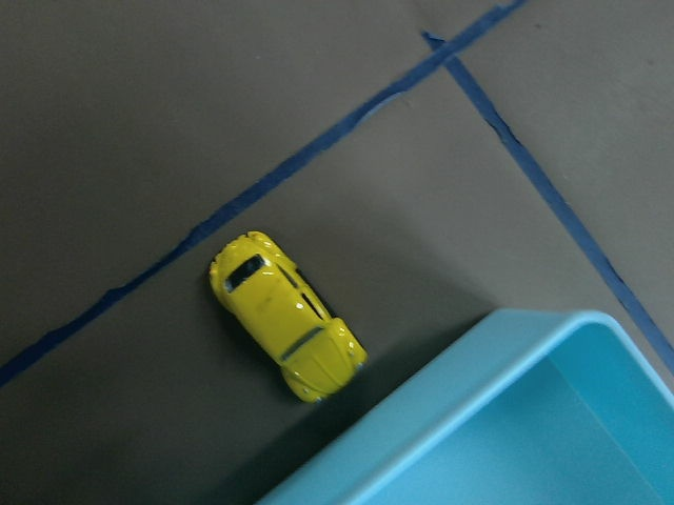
Depth of the spot at pixel column 587, row 275 from the viewer? -> about 30.4 cm
Depth of the spot at pixel column 106, row 214 from the viewer? -> about 30.1 cm
Depth of the spot at pixel column 552, row 287 from the viewer? -> about 30.4 cm
Depth of the spot at pixel column 81, row 477 from the viewer? -> about 30.0 cm
Depth of the spot at pixel column 424, row 206 from the viewer? -> about 30.2 cm
Depth of the spot at pixel column 258, row 450 from the viewer? -> about 30.0 cm
The spot at pixel column 609, row 182 — depth? -> about 30.5 cm
Q: distance between the spot at pixel column 258, row 450 and the spot at pixel column 552, row 287? -> about 20.8 cm
